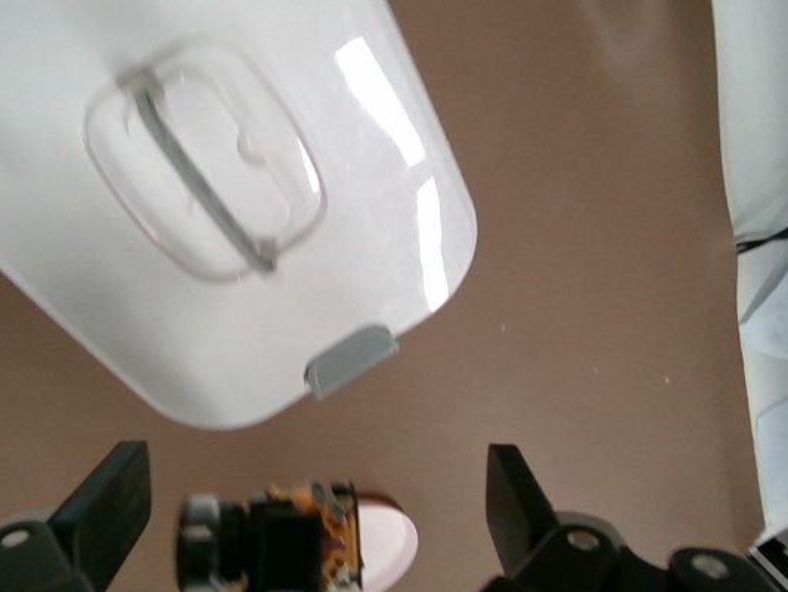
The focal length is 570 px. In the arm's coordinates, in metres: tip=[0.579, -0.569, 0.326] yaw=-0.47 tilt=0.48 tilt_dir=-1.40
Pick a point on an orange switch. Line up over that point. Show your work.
Orange switch: pixel (338, 539)
Going straight down, the gripper lands at: (238, 234)
Gap right in the picture: about 0.019 m
Gap up in the picture: about -0.103 m
Picture right, in the arm's axes = (cos(yaw), sin(yaw)) = (cos(-0.47), sin(-0.47)) = (0.892, -0.453)
Picture up, in the arm's axes = (-sin(yaw), cos(yaw)) = (0.453, 0.892)
Move = gap right * picture right + gap up * picture up = 0.019 * (0.892, -0.453) + (-0.103) * (0.453, 0.892) = (-0.030, -0.100) m
Target = tip + move = (0.579, -0.569) + (-0.030, -0.100) = (0.549, -0.669) m
Length of the move = sqrt((-0.030)^2 + (-0.100)^2) = 0.104 m
Already lined up (within 0.02 m)? 0.104 >= 0.02, so no
